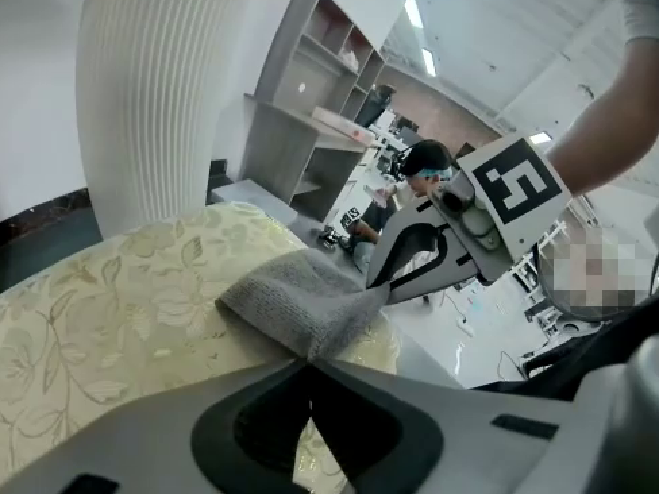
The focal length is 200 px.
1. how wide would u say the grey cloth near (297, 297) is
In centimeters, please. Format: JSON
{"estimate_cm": 9.0}
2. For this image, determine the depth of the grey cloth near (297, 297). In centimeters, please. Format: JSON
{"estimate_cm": 13.9}
